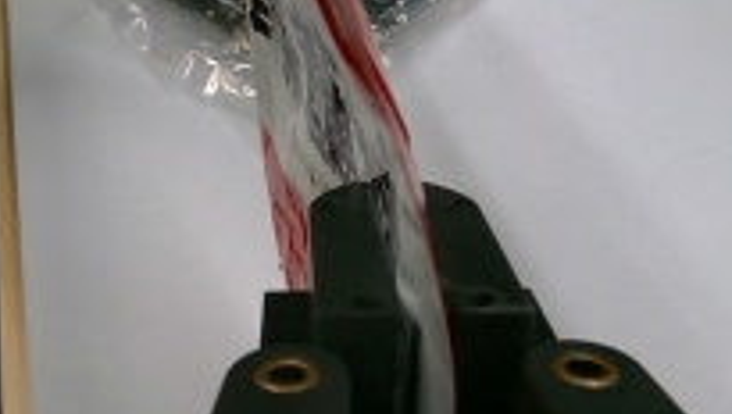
Prompt: Give me the depth of pixel (705,387). (in cm) No need to be exact. Answer in JSON.
Response: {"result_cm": 26}

Prompt: Give me the depth of pixel (712,280). (in cm) No need to be exact. Answer in JSON.
Response: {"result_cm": 29}

Prompt: Give me the depth of pixel (712,265). (in cm) No need to be exact. Answer in JSON.
Response: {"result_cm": 29}

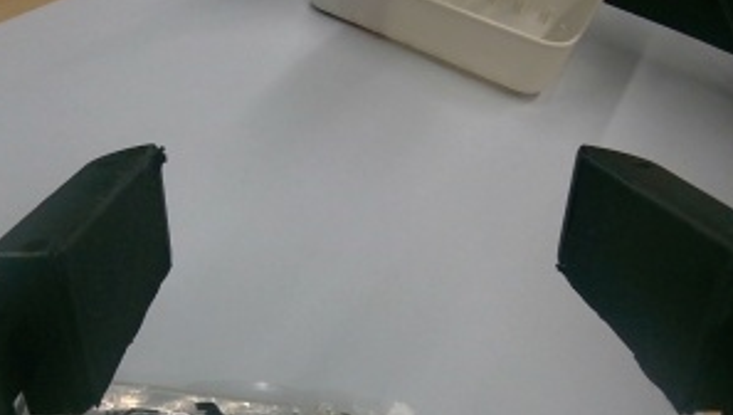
Prompt: Give me the depth of pixel (541,6). (in cm) No need to be exact. Answer in JSON.
Response: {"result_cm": 49}

Prompt: Give me the depth of pixel (410,334). (in cm) No need to be exact. Answer in JSON.
Response: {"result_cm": 27}

Prompt: Give me the depth of pixel (443,30). (in cm) No need to be exact. Answer in JSON.
Response: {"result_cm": 40}

